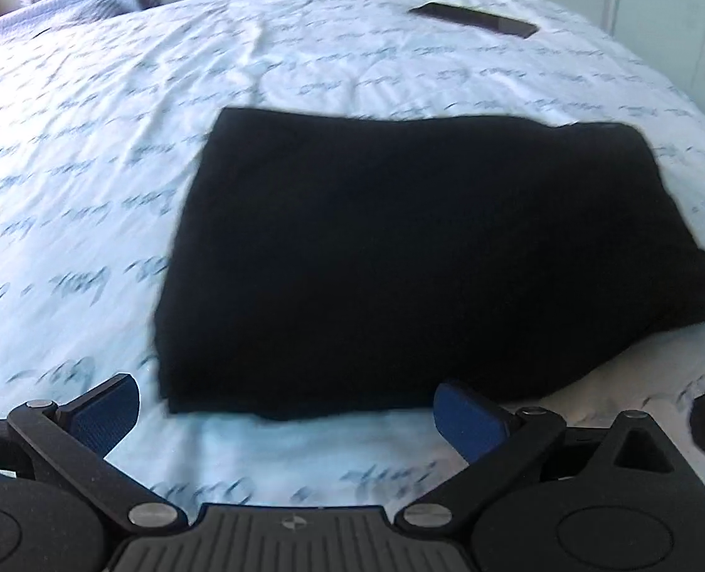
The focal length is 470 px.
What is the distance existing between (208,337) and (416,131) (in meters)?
0.18

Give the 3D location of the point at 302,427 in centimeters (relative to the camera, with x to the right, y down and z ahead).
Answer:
(-1.8, 5.4, 17.4)

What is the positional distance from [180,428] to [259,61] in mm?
383

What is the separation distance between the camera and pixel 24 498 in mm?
52

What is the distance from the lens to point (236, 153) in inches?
10.72

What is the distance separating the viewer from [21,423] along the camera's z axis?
0.07 metres

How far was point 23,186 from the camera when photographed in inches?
11.82

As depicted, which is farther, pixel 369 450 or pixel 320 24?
pixel 320 24

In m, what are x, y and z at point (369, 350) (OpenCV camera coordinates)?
(0.006, 0.023, 0.170)

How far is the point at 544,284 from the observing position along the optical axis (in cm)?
18.6

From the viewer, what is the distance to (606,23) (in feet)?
2.71

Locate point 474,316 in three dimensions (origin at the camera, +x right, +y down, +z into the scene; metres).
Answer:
(0.048, 0.012, 0.178)

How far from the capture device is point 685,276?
0.605 feet

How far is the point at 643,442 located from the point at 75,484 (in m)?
0.11

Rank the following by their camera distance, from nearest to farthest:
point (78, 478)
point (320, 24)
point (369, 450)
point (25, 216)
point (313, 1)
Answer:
1. point (78, 478)
2. point (369, 450)
3. point (25, 216)
4. point (320, 24)
5. point (313, 1)

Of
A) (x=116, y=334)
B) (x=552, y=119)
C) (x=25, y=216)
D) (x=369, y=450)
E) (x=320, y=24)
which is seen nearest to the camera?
(x=369, y=450)

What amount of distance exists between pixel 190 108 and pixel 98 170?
10.3cm

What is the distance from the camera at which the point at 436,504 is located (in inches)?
2.60

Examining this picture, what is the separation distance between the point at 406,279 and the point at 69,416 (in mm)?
138

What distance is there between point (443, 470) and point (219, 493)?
0.269ft

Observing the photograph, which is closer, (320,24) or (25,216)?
(25,216)

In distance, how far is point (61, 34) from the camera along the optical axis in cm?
62.3

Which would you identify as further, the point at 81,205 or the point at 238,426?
the point at 81,205
